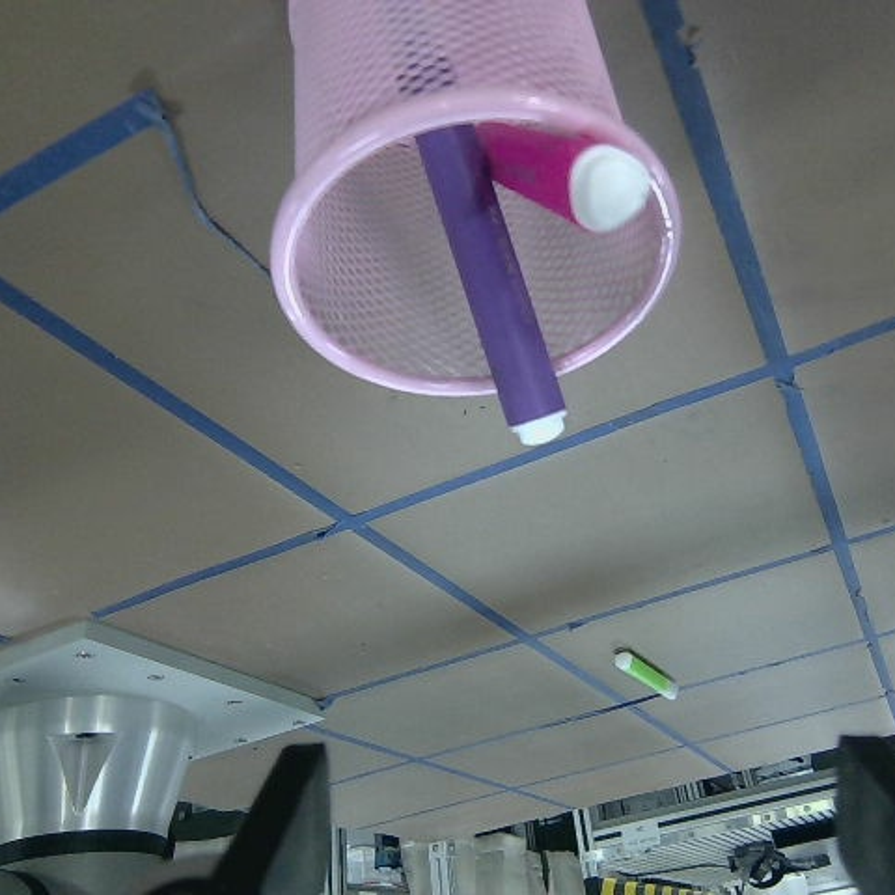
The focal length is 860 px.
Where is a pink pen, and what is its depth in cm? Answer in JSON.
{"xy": [590, 181], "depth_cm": 15.4}
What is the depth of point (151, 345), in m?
0.34
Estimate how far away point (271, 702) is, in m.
0.67
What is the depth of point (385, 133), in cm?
15.9
